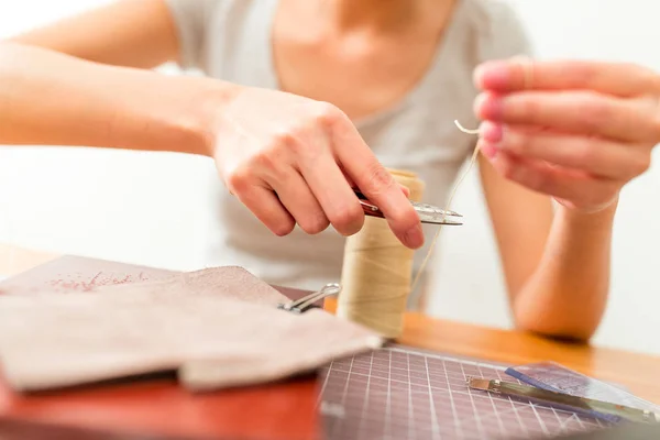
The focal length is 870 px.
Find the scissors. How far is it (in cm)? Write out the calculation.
Pixel: (420, 209)
Endpoints: (360, 202), (462, 222)
Span in the image = √((462 - 360)² + (222 - 202)²) = 104 px
True span ≈ 7.5 cm
Distance from the camera = focal length · true span / span in the image = 870 · 7.5 / 104 = 62.7 cm
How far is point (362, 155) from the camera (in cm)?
60.9
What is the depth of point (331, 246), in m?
0.933
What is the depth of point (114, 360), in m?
0.432
